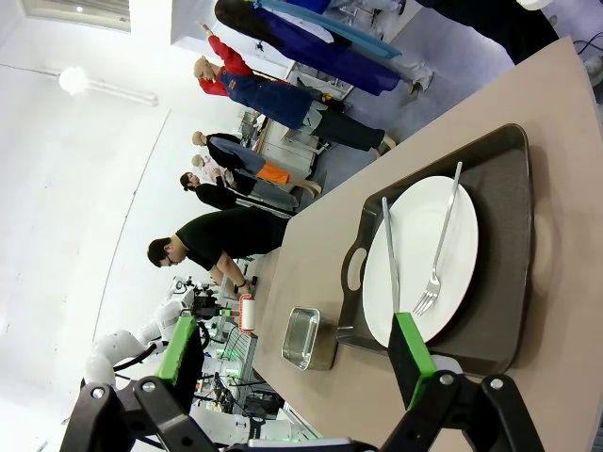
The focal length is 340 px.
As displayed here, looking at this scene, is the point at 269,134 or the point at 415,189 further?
the point at 269,134

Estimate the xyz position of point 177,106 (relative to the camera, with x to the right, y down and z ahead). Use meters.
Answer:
(-1.940, -1.915, 4.801)

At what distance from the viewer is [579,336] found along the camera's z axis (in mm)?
223

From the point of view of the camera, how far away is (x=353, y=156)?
3.167 metres

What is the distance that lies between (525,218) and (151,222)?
15.825 feet

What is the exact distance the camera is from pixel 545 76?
330 mm

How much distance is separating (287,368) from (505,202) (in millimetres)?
700

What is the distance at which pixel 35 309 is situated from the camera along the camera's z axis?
3708 mm

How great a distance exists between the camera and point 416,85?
2223mm

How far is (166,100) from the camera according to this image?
464.5 centimetres

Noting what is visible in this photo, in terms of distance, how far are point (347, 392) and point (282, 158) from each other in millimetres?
3712

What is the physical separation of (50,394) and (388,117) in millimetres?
5566

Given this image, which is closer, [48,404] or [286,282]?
[286,282]

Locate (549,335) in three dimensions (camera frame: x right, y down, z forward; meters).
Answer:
(0.234, 0.099, 0.256)

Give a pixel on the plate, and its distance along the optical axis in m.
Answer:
[425, 260], 0.462 m

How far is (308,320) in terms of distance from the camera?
741 millimetres

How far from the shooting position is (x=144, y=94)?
4.507 meters

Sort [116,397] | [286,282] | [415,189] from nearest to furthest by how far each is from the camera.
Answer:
[116,397], [415,189], [286,282]
